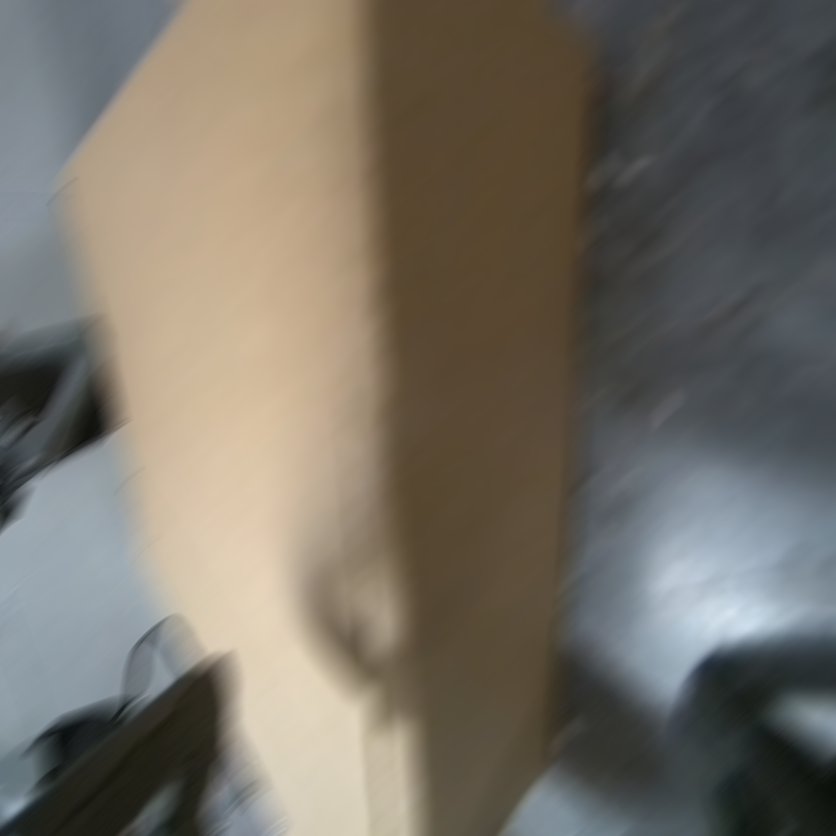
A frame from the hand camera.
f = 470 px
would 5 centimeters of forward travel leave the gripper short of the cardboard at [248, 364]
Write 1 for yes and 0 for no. 0
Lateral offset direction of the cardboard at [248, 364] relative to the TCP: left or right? left
